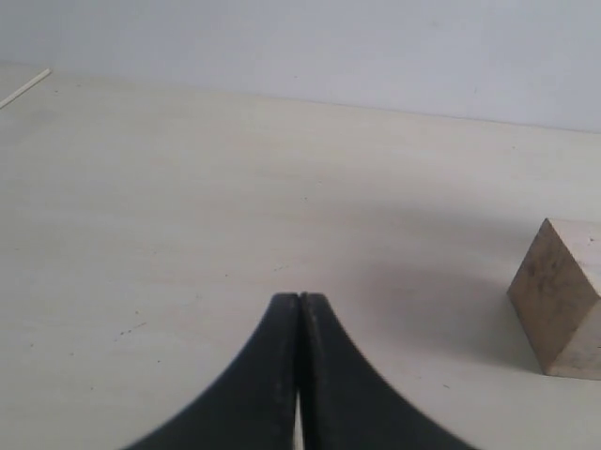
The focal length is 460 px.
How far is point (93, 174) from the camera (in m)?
0.464
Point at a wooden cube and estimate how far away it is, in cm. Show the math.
Location: (558, 299)
Edges: (554, 218), (554, 375)
Size in the image = 375 - 218 = 157 px
Real size ≈ 10.4 cm
Depth = focal length * real size / size in the image = 460 * 10.4 / 157 = 30.5 cm
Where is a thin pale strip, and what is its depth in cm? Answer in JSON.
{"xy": [27, 86], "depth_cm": 61.9}
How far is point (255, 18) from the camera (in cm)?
59.7
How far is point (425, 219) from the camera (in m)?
0.442
